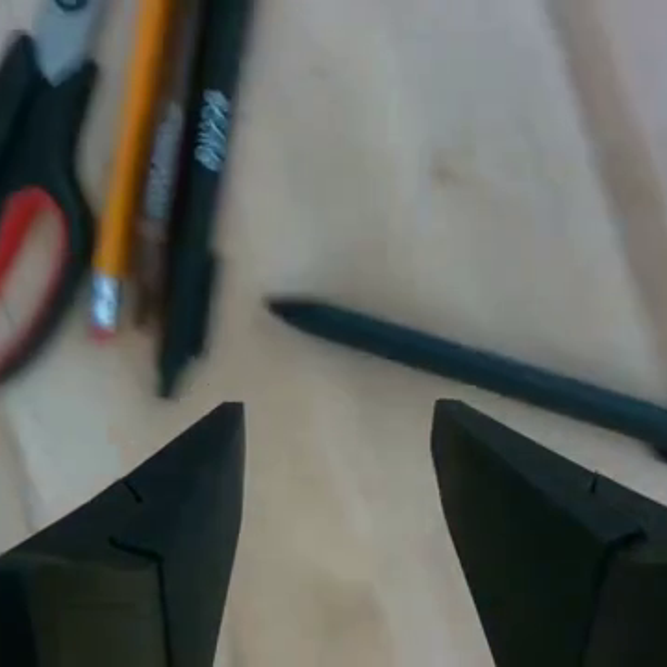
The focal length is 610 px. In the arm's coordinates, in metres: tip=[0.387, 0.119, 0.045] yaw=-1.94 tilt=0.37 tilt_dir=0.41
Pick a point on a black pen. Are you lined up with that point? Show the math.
Black pen: pixel (558, 399)
Going straight down, the gripper lands at: (386, 383)
Offset right in the picture ≈ 0.043 m
Offset up in the picture ≈ -0.002 m
Picture right, in the arm's axes = (cos(yaw), sin(yaw)) = (cos(-1.94), sin(-1.94)) = (-0.361, -0.933)
Picture up, in the arm's axes = (-sin(yaw), cos(yaw)) = (0.933, -0.361)
Move = offset right × picture right + offset up × picture up = 0.043 × (-0.361, -0.933) + (-0.002) × (0.933, -0.361) = (-0.017, -0.039) m
Goal = tip + move = (0.387, 0.119) + (-0.017, -0.039) = (0.370, 0.080) m
Length of the move = √((-0.017)² + (-0.039)²) = 0.043 m
Lined up (within 0.02 m)? 0.043 ≥ 0.02, so no
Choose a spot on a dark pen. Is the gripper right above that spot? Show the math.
Dark pen: pixel (197, 204)
Going straight down, the gripper lands at: (386, 383)
Offset right in the picture ≈ -0.049 m
Offset up in the picture ≈ 0.047 m
Picture right, in the arm's axes = (cos(yaw), sin(yaw)) = (cos(-1.94), sin(-1.94)) = (-0.361, -0.933)
Picture up, in the arm's axes = (-sin(yaw), cos(yaw)) = (0.933, -0.361)
Move = offset right × picture right + offset up × picture up = -0.049 × (-0.361, -0.933) + 0.047 × (0.933, -0.361) = (0.062, 0.029) m
Goal = tip + move = (0.387, 0.119) + (0.062, 0.029) = (0.449, 0.148) m
Length of the move = √(0.062² + 0.029²) = 0.068 m
Lined up (within 0.02 m)? 0.068 ≥ 0.02, so no
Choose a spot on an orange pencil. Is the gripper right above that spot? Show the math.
Orange pencil: pixel (141, 149)
Going straight down, the gripper lands at: (386, 383)
Offset right in the picture ≈ -0.066 m
Offset up in the picture ≈ 0.062 m
Picture right, in the arm's axes = (cos(yaw), sin(yaw)) = (cos(-1.94), sin(-1.94)) = (-0.361, -0.933)
Picture up, in the arm's axes = (-sin(yaw), cos(yaw)) = (0.933, -0.361)
Move = offset right × picture right + offset up × picture up = -0.066 × (-0.361, -0.933) + 0.062 × (0.933, -0.361) = (0.082, 0.039) m
Goal = tip + move = (0.387, 0.119) + (0.082, 0.039) = (0.469, 0.158) m
Length of the move = √(0.082² + 0.039²) = 0.091 m
Lined up (within 0.02 m)? 0.091 ≥ 0.02, so no
